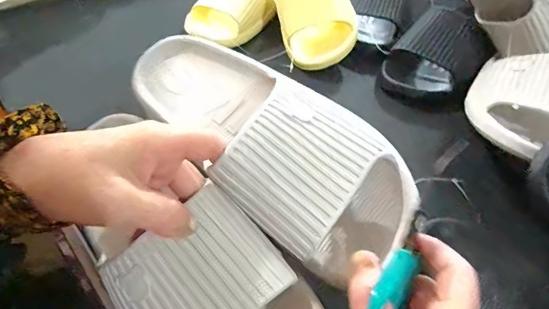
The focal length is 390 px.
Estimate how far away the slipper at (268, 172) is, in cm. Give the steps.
Edge pixels: (169, 36), (387, 254)
True span parallel to the image plane: about 24.3 cm
Span in pixels = sqrt((387 - 169)^2 + (254 - 36)^2) = 308 px
Depth = focal length * true span / span in pixels = 390 * 24.3 / 308 = 30.8 cm
